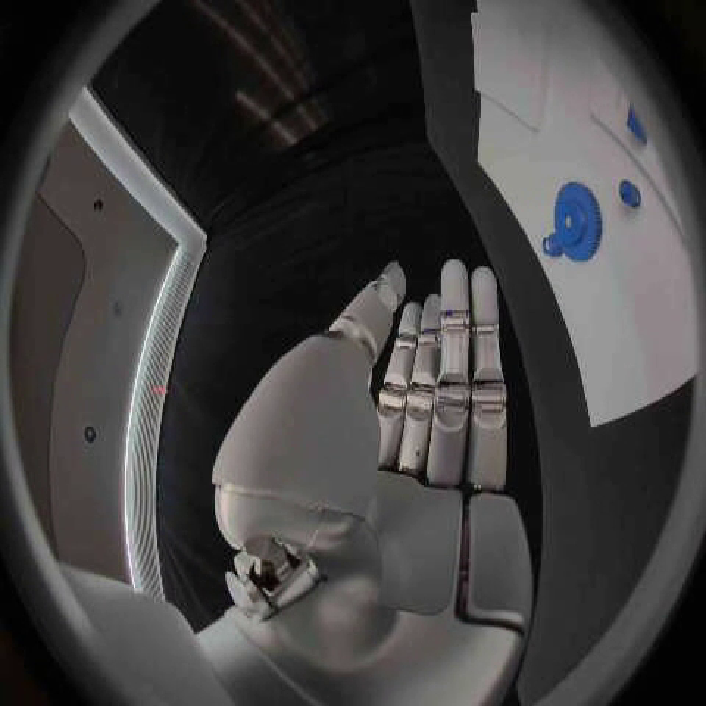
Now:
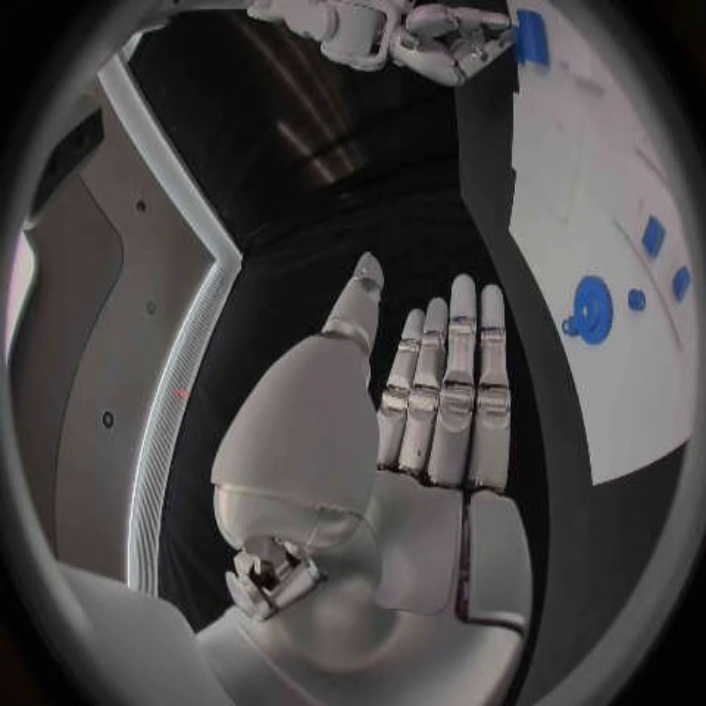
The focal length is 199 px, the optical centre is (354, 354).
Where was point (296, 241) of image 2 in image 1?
[260, 211]
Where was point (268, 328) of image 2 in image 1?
[237, 304]
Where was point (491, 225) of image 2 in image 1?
[458, 158]
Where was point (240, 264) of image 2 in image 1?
[205, 243]
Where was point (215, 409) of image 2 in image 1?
[192, 398]
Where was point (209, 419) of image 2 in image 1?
[188, 410]
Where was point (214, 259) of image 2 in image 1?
[177, 244]
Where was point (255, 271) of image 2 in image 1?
[220, 249]
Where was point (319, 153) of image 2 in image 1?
[280, 115]
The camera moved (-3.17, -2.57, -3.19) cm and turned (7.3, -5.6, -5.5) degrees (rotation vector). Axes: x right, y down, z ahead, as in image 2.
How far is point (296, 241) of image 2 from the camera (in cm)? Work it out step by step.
Same point in image 1: (260, 211)
Lens distortion: too large to triangulate
Depth ≈ 132.0 cm
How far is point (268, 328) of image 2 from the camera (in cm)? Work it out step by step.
Same point in image 1: (237, 304)
Lens distortion: too large to triangulate
Depth ≈ 108.1 cm
